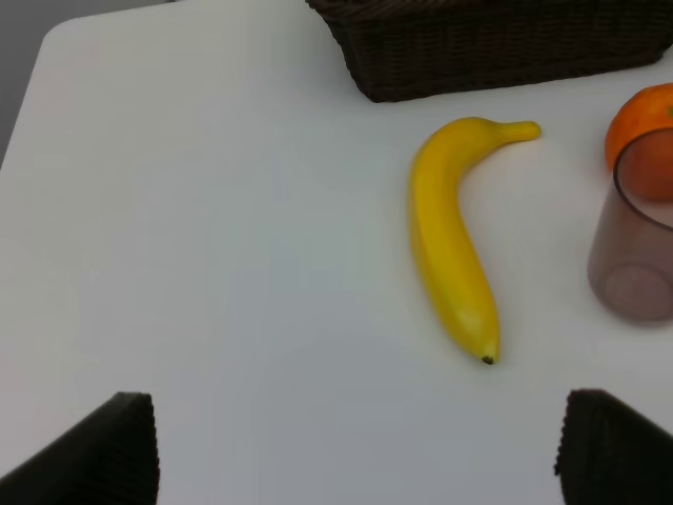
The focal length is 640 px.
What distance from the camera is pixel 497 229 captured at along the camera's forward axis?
43.6 centimetres

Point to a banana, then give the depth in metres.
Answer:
[451,237], 0.401 metres

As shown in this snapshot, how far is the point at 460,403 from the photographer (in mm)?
369

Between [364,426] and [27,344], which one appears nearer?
[364,426]

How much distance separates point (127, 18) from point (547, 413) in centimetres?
52.9

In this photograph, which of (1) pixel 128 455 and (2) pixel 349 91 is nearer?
(1) pixel 128 455

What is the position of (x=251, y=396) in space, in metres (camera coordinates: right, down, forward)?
(-0.051, 0.089, 0.387)

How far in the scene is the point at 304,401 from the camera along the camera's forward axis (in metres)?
0.380

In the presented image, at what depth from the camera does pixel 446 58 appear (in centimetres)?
47.7

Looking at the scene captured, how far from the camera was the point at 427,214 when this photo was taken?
41.3cm

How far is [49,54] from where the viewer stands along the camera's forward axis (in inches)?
24.20

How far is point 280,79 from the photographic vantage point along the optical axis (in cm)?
55.3

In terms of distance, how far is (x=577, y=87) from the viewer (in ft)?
1.651

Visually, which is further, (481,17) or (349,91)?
(349,91)

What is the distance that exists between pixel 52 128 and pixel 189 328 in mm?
250

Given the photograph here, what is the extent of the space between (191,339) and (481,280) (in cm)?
18.7

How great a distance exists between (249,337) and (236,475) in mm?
86

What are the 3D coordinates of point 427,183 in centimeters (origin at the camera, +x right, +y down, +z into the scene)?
(6.1, -4.4, 42.9)
